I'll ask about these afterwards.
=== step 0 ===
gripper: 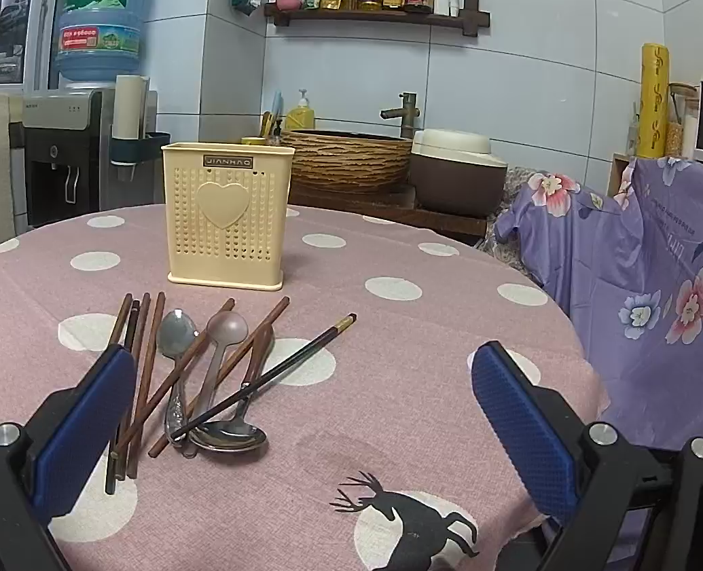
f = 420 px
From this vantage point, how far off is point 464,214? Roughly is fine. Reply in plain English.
928 mm.
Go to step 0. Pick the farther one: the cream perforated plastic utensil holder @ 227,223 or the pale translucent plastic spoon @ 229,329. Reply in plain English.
The cream perforated plastic utensil holder is deeper.
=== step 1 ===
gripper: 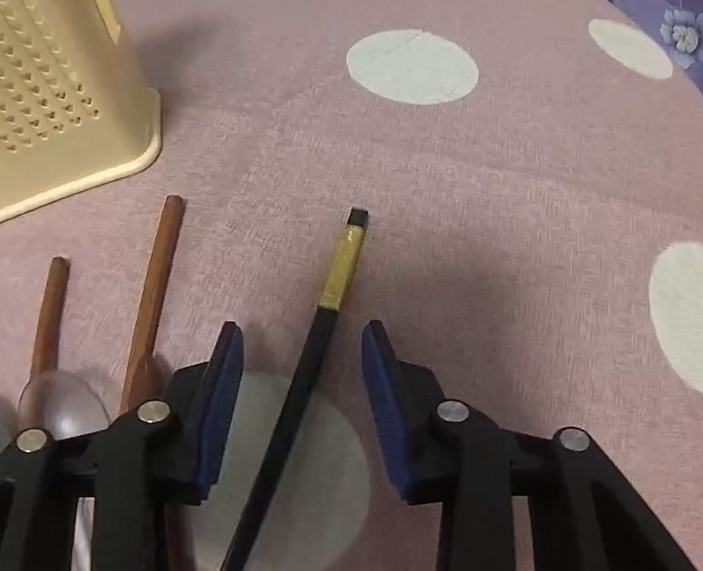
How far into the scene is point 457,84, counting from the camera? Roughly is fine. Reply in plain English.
I'd estimate 187 mm.
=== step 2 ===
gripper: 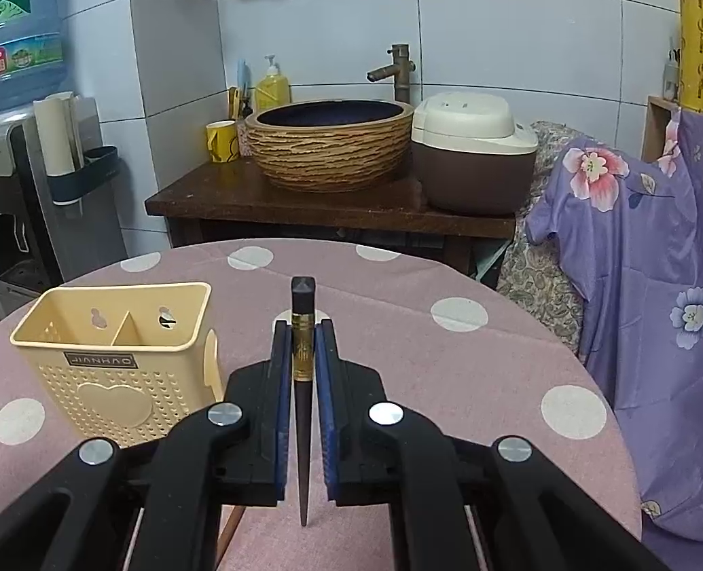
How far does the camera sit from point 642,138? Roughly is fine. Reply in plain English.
960 mm or so.
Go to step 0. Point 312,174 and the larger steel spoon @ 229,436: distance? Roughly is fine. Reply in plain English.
It's about 878 mm.
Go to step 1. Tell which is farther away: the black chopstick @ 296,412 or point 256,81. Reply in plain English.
Looks like point 256,81.
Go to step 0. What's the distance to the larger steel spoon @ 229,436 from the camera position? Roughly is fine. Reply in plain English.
Estimated at 230 mm.
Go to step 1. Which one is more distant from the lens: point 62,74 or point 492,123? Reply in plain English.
Farther: point 492,123
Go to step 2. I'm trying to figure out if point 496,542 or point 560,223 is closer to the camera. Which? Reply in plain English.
Should be point 496,542.
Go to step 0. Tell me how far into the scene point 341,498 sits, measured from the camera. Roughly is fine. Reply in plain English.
Point 341,498 sits about 215 mm away.
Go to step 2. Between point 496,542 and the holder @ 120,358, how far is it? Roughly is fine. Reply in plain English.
Approximately 234 mm.
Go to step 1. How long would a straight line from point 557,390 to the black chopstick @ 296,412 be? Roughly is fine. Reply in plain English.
I'd say 85 mm.
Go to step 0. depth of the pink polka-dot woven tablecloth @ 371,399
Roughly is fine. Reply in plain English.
Looks like 307 mm.
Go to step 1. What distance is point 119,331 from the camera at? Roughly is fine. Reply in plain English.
It's 136 mm away.
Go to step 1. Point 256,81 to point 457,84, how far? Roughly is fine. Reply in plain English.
About 103 mm.
